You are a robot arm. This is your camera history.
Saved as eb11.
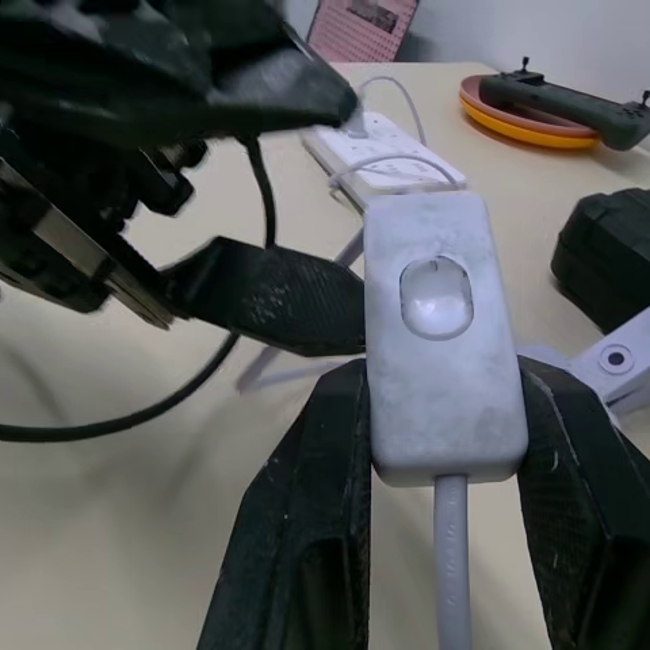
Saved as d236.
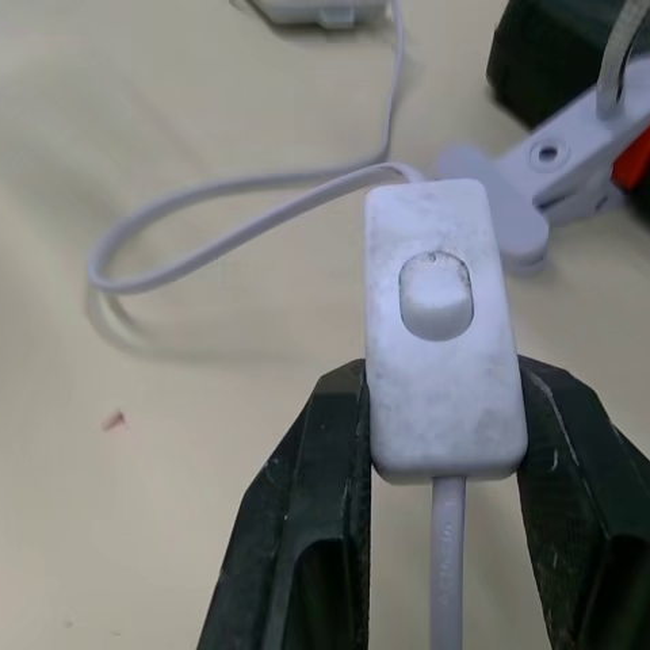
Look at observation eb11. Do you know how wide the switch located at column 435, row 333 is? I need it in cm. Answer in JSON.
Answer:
{"result_cm": 2.4}
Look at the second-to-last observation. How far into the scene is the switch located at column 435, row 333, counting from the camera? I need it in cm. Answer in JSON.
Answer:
{"result_cm": 8.9}
